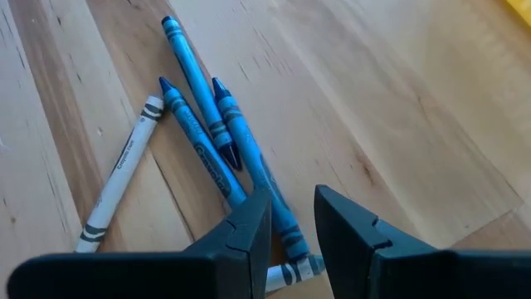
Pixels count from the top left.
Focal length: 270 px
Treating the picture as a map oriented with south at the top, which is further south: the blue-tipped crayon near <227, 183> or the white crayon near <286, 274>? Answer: the blue-tipped crayon
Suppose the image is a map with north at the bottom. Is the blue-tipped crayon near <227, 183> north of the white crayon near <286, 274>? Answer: no
